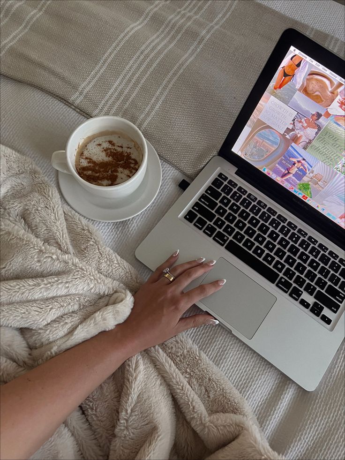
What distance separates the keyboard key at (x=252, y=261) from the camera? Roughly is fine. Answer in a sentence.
The camera sees the keyboard key at (x=252, y=261) at a depth of 722 millimetres.
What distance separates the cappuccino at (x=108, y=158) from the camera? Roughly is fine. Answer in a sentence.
The range from the camera to the cappuccino at (x=108, y=158) is 707 millimetres.
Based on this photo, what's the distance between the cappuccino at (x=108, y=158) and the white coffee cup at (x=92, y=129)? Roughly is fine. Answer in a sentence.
The white coffee cup at (x=92, y=129) lies at a distance from the cappuccino at (x=108, y=158) of about 46 millimetres.
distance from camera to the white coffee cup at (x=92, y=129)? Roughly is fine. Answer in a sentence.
The white coffee cup at (x=92, y=129) has a depth from the camera of 693 millimetres.
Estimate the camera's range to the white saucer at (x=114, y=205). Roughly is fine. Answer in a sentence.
Measured from the camera, the white saucer at (x=114, y=205) is 725 millimetres away.
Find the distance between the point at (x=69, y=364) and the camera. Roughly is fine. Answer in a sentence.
In camera coordinates, the point at (x=69, y=364) has a depth of 628 millimetres.
